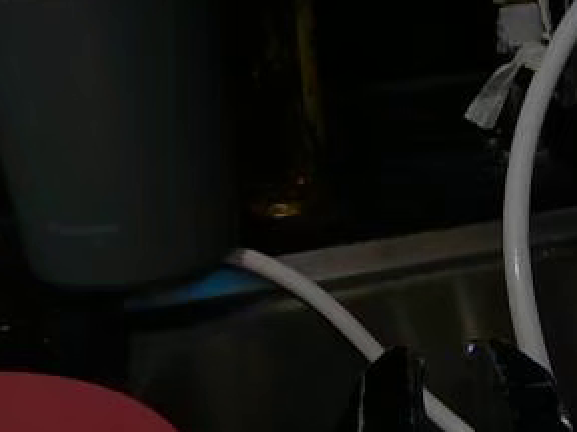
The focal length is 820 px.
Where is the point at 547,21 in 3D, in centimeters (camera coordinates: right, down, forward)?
(14.8, -11.1, 46.1)

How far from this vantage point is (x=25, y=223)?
40.0cm

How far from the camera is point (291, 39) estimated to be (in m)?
0.434

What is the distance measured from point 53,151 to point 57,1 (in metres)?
0.064

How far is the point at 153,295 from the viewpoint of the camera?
0.424m

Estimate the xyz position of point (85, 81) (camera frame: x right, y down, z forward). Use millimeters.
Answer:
(-83, -56, 359)

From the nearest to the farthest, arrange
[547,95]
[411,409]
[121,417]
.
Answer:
[411,409]
[121,417]
[547,95]

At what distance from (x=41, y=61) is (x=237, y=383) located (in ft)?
0.574

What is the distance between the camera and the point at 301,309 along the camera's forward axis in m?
0.430

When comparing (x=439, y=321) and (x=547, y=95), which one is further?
(x=439, y=321)

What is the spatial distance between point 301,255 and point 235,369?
0.233 feet

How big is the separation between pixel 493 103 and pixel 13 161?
0.265 metres

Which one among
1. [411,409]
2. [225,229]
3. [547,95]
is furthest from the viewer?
[225,229]

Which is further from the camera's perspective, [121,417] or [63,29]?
[63,29]

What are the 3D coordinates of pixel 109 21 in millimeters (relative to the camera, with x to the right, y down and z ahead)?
(-71, -79, 351)

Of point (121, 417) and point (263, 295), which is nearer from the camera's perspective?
point (121, 417)

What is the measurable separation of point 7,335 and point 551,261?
278mm

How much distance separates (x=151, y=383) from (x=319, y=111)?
0.570ft

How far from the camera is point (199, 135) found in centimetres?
39.0

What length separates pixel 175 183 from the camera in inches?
15.16

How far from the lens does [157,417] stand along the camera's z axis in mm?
237

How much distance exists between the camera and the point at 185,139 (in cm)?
38.3

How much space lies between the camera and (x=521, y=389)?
8.7 cm
